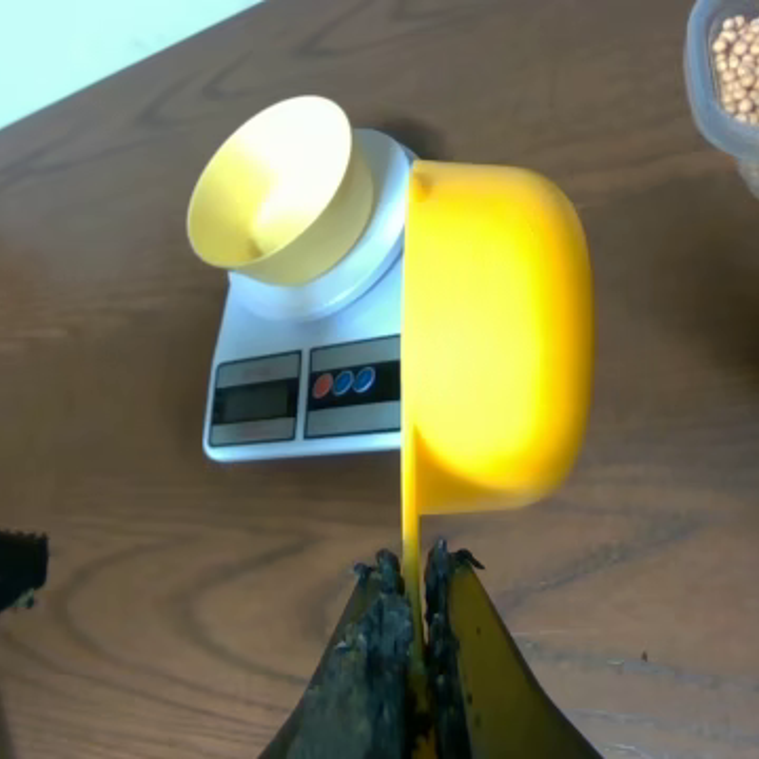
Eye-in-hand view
<question>how far left-right is the scale at (304, 380) relative to the hand
Round it. Use a full sentence.</question>
<answer>Laterally, the scale at (304, 380) lies away from the gripper tips by 2 in left.</answer>
<question>Which way should the end effector shift to line up with the scoop at (496, 287), left or right? Use a full sentence.</question>
<answer>With respect to the fingers, the scoop at (496, 287) is located on the right.</answer>
<question>Does the hand have to go higher or lower in its camera image to point at the scoop at (496, 287)? Use a full sentence.</question>
<answer>To line up on the scoop at (496, 287), the camera view shows the gripper should go up.</answer>
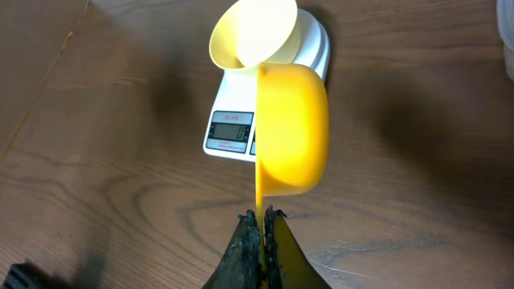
<question>Which way should the end effector shift to line up with the bright yellow scoop at (291, 113), left or right? Use a full sentence.</question>
<answer>With respect to the fingers, the bright yellow scoop at (291, 113) is located on the right.</answer>
<question>Does the hand have to go higher or lower in its camera image to point at the bright yellow scoop at (291, 113)? Use a full sentence.</question>
<answer>To line up on the bright yellow scoop at (291, 113), the camera view shows the gripper should go up.</answer>
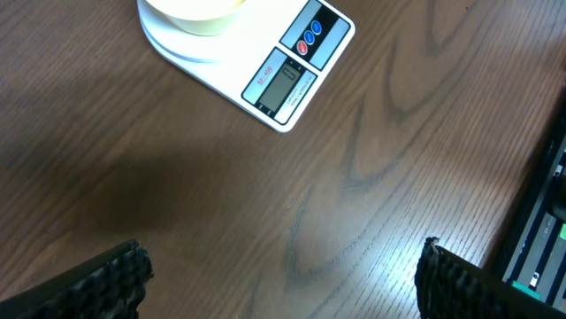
<question>Which way should the end effector shift to line up with the scale at (263, 63), left or right? Use a full sentence.</question>
<answer>With respect to the fingers, the scale at (263, 63) is located on the left.</answer>
<question>Does the hand have to go higher or lower in its camera image to point at the blue button at (315, 26)? Use a full sentence.</question>
<answer>To line up on the blue button at (315, 26), the camera view shows the gripper should go up.</answer>
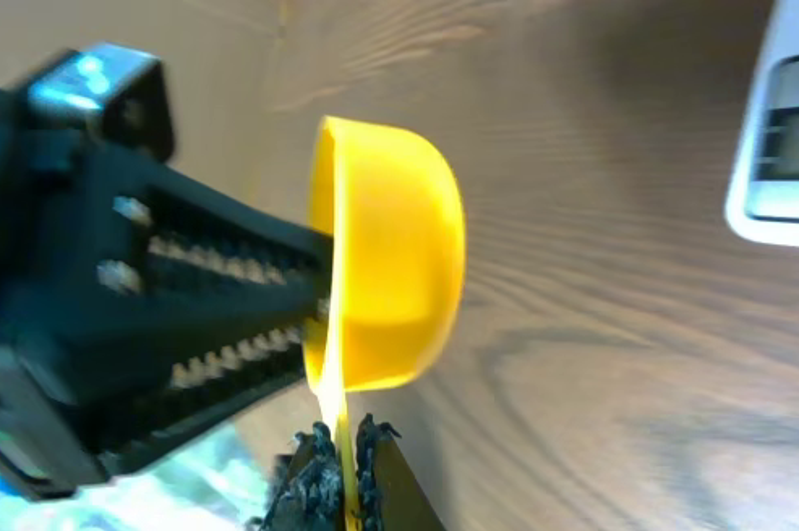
<question>Which way should the end effector shift to line up with the scale at (790, 208), left or right? Use a full sentence.</question>
<answer>With respect to the fingers, the scale at (790, 208) is located on the right.</answer>
<question>Does the hand have to go higher or lower in its camera image to point at the scale at (790, 208)? Use a full sentence.</question>
<answer>To line up on the scale at (790, 208), the camera view shows the gripper should go up.</answer>
